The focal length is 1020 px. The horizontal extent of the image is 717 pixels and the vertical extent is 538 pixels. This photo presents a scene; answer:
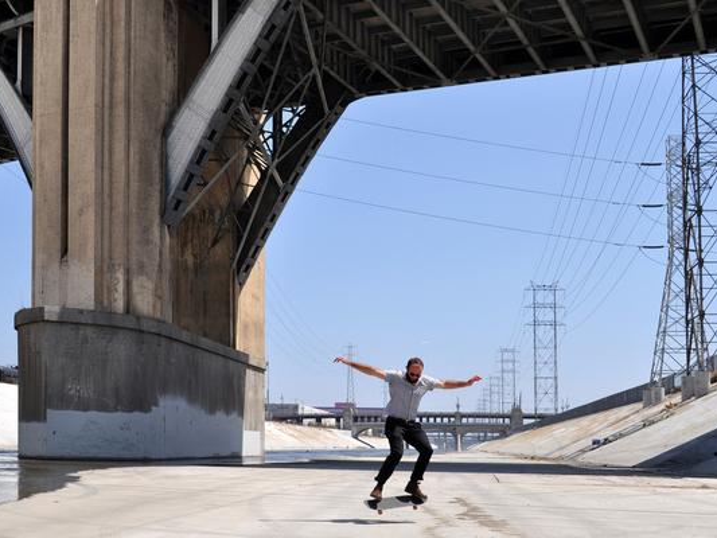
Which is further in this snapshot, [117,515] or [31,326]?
[31,326]

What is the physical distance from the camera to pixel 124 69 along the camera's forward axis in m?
28.9

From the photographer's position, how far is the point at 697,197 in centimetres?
5837

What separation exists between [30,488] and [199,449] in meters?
16.1

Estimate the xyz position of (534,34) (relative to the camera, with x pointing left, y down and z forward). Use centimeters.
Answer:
(-658, -877, 3831)

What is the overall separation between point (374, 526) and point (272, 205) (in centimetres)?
2831

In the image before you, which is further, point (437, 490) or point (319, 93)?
point (319, 93)

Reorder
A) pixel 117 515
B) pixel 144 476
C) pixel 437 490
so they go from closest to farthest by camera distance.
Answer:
pixel 117 515 < pixel 437 490 < pixel 144 476

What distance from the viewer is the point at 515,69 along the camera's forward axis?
40.2 meters

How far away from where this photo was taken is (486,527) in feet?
35.8

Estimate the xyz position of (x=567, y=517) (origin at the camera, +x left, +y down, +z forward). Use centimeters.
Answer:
(-250, 298, 1231)

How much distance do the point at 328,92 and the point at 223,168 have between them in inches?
382

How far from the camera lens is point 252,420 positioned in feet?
129

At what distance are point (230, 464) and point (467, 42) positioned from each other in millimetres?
17676

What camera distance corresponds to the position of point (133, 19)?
1150 inches

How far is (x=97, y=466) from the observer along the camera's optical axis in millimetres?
24721

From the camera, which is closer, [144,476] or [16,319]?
[144,476]

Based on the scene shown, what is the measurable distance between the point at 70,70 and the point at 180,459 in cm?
1168

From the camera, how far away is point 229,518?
11548mm

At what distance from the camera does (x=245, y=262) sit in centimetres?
3886

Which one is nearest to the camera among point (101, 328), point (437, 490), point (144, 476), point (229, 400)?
point (437, 490)

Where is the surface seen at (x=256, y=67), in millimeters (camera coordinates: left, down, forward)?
(3002, -5904, 30065)

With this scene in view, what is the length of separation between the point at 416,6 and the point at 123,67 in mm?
11928
